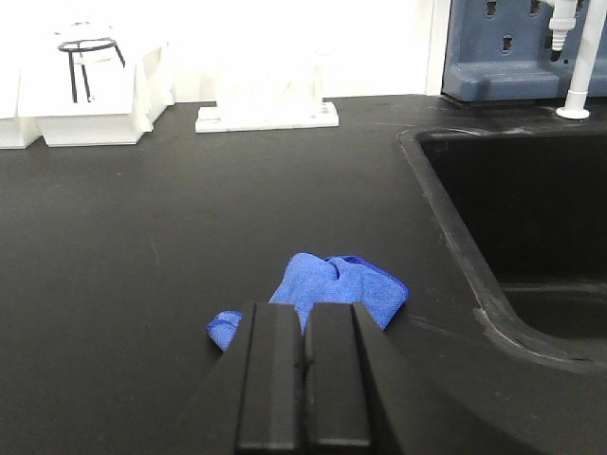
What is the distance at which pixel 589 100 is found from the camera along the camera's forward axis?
2.453 feet

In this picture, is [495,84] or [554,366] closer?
[554,366]

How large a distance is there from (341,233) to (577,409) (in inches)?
9.30

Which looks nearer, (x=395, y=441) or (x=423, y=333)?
(x=395, y=441)

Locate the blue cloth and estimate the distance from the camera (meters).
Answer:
(333,285), 0.292 meters

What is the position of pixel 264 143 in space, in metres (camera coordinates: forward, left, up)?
(0.666, 0.055, 0.097)

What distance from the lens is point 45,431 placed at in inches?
10.97

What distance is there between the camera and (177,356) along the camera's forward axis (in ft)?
1.068

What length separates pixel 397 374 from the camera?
8.6 centimetres

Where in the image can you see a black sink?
[531,209]

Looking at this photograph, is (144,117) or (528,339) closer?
(528,339)

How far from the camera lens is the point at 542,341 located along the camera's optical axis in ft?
1.063

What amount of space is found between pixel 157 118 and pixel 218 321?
531mm

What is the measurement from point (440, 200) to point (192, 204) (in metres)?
0.269

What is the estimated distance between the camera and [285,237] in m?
0.452

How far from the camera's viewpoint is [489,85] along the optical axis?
732 mm

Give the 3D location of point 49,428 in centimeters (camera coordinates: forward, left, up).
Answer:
(28.0, 14.9, -12.8)

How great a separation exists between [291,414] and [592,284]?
2.771 ft

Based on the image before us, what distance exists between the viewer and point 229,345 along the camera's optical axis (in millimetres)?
97
